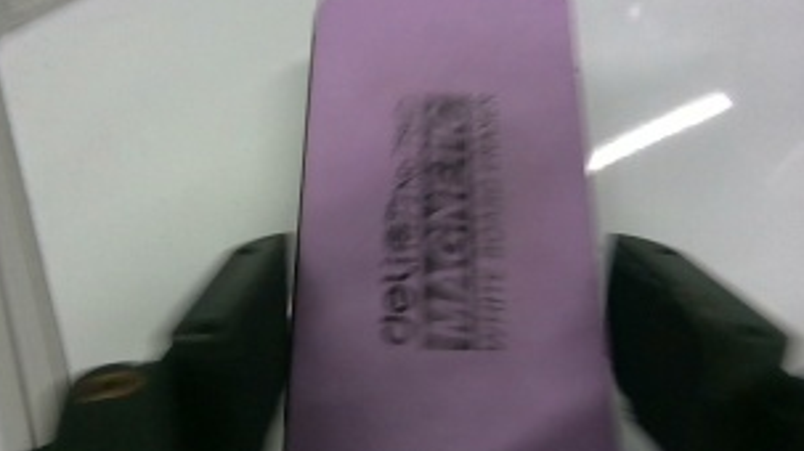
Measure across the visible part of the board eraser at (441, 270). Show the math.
Real span ≈ 4.2 cm
Edge pixels: (298, 270), (598, 270)
Apparent span = 598 - 298 = 300 px
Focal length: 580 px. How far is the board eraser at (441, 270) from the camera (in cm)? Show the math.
Distance from the camera = focal length × real span / apparent span = 580 × 4.2 / 300 = 8.1 cm
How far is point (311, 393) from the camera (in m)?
0.078
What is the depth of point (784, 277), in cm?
11.4
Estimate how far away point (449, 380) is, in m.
0.078
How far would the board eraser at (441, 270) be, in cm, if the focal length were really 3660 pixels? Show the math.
Distance from the camera = focal length × real span / apparent span = 3660 × 4.2 / 300 = 51.2 cm
